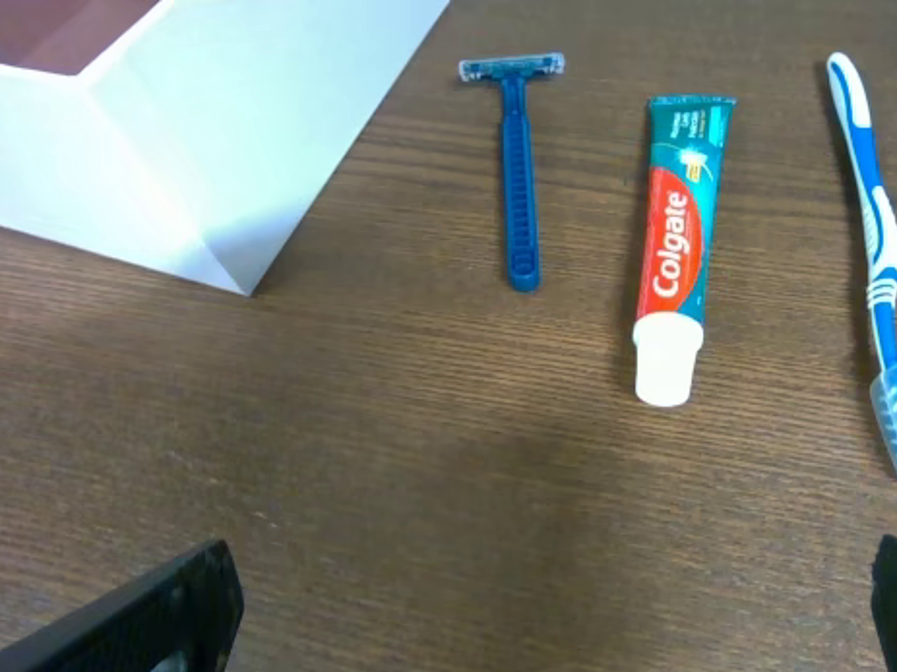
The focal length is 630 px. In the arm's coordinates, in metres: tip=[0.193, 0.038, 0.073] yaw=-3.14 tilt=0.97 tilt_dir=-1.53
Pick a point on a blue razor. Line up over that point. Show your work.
Blue razor: at (518, 68)
Going straight down, the gripper lands at: (557, 639)
Error right in the picture ~ -0.017 m
Error up in the picture ~ 0.231 m
Picture right, in the arm's axes = (cos(yaw), sin(yaw)) = (cos(-3.14), sin(-3.14)) = (-1.000, -0.002)
Picture up, in the arm's axes = (-sin(yaw), cos(yaw)) = (0.002, -1.000)
Move = error right * picture right + error up * picture up = -0.017 * (-1.000, -0.002) + 0.231 * (0.002, -1.000) = (0.017, -0.231) m
Goal = tip + move = (0.193, 0.038) + (0.017, -0.231) = (0.210, -0.193) m
Distance to move = sqrt(0.017**2 + (-0.231)**2) = 0.232 m
Lined up to begin with (within 0.02 m)? 0.232 >= 0.02, so no
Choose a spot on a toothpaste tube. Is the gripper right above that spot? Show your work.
Toothpaste tube: at (690, 117)
Going straight down, the gripper lands at: (557, 639)
Error right in the picture ~ 0.054 m
Error up in the picture ~ 0.189 m
Picture right, in the arm's axes = (cos(yaw), sin(yaw)) = (cos(-3.14), sin(-3.14)) = (-1.000, -0.002)
Picture up, in the arm's axes = (-sin(yaw), cos(yaw)) = (0.002, -1.000)
Move = error right * picture right + error up * picture up = 0.054 * (-1.000, -0.002) + 0.189 * (0.002, -1.000) = (-0.054, -0.189) m
Goal = tip + move = (0.193, 0.038) + (-0.054, -0.189) = (0.139, -0.151) m
Distance to move = sqrt((-0.054)**2 + (-0.189)**2) = 0.197 m
Lined up (within 0.02 m)? 0.197 >= 0.02, so no
